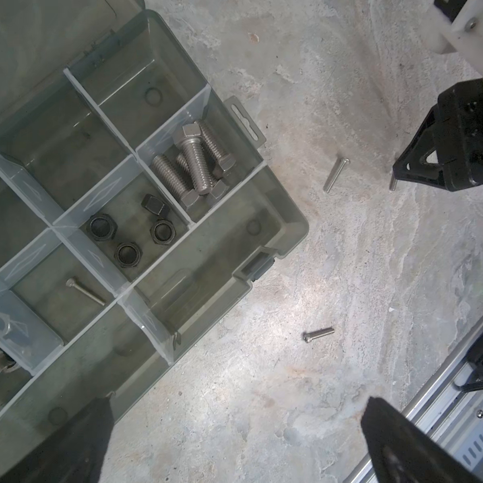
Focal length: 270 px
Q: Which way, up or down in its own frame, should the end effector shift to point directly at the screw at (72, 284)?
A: down
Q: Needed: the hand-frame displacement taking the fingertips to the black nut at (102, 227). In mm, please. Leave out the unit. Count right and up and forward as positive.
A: -117, +2, +163
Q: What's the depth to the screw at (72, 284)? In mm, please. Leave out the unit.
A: 237
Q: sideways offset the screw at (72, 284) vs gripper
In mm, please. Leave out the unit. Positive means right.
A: -143
